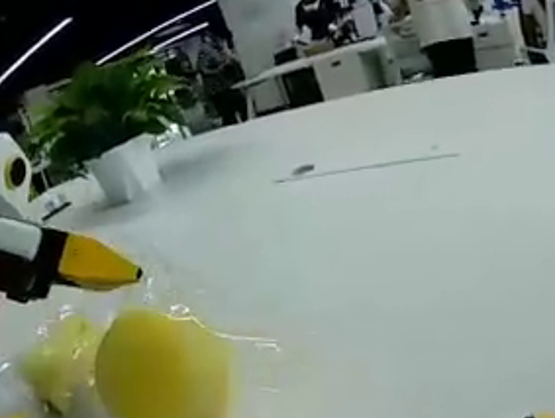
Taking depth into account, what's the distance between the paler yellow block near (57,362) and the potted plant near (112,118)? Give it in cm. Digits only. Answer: 61.2
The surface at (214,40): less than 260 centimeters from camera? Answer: No
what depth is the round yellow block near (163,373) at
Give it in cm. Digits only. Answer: 21.5
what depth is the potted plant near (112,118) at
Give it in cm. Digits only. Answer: 80.5
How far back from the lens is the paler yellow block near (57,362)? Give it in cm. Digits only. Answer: 30.8
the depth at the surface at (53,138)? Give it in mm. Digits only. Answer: 802
